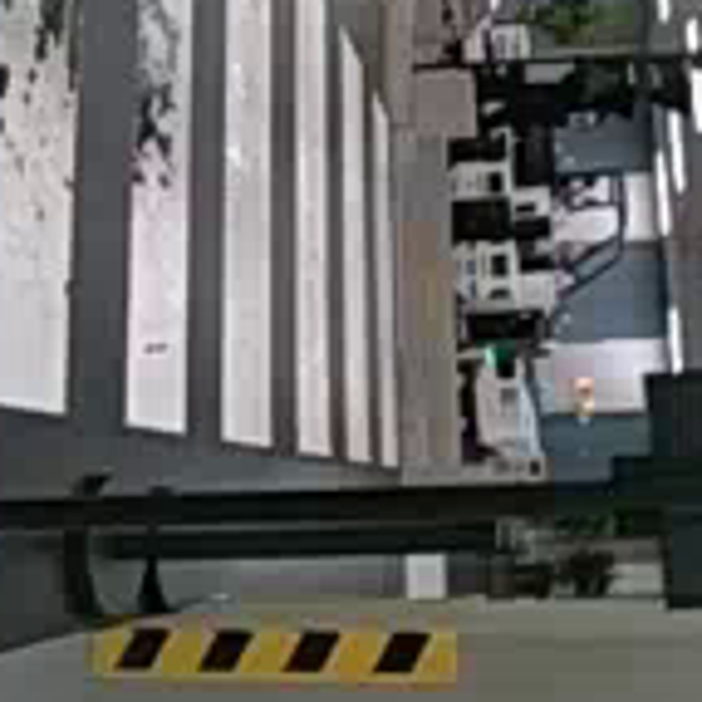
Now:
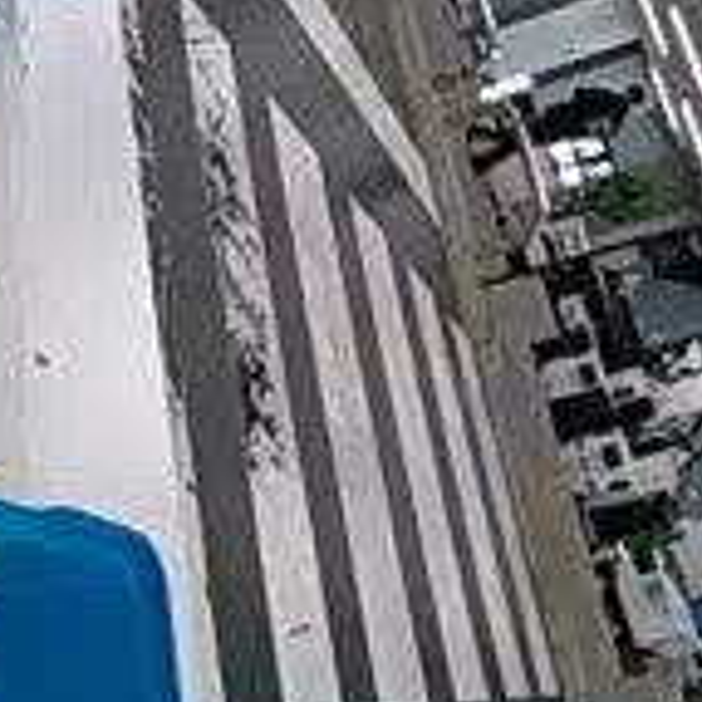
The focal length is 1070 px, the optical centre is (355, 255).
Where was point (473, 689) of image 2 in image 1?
[317, 443]
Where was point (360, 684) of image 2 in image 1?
[207, 411]
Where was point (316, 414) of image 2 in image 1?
[216, 148]
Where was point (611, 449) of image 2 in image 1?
[500, 258]
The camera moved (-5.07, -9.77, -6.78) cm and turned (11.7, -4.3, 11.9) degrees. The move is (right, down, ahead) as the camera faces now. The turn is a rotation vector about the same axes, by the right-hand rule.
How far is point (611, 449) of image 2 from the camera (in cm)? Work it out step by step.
Same point in image 1: (500, 258)
Lens distortion: small
Corrected for the turn = (500, 258) rotated by (-11.7, 4.3, -11.9) degrees = (607, 440)
Disparity in y = 440 - 449 = -9 px, too small to triangulate
Depth by eye ≈ 965.6 cm
